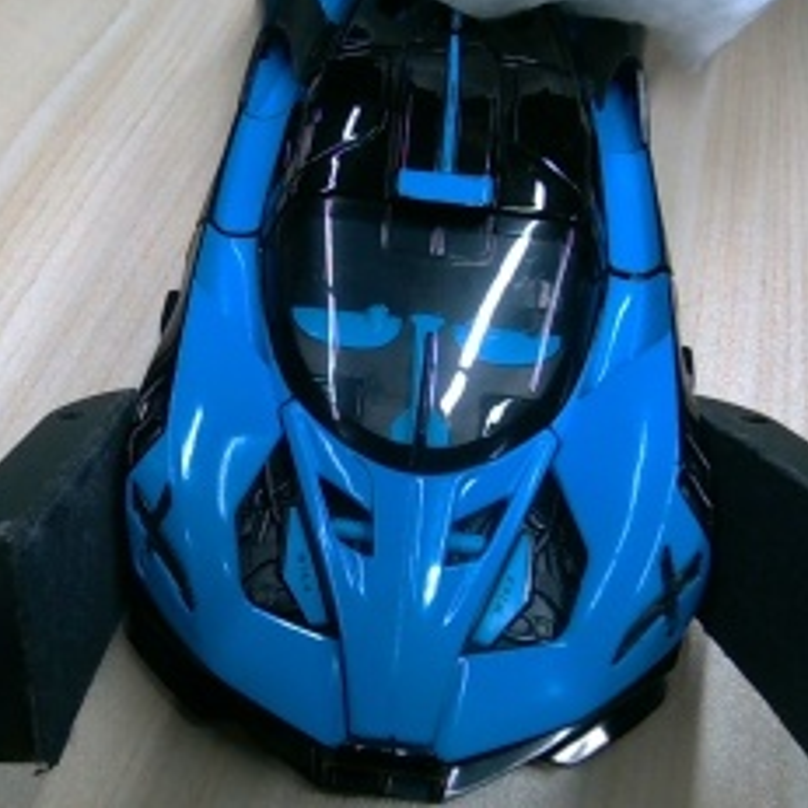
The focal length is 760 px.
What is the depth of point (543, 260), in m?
0.085
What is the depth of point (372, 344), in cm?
8.2
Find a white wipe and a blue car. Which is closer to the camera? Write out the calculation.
White wipe: at (694, 5), depth ≈ 9.6 cm
Blue car: at (417, 501), depth ≈ 7.5 cm
Compare the depths: 7.5 < 9.6
Closer: blue car
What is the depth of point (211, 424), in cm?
8.0
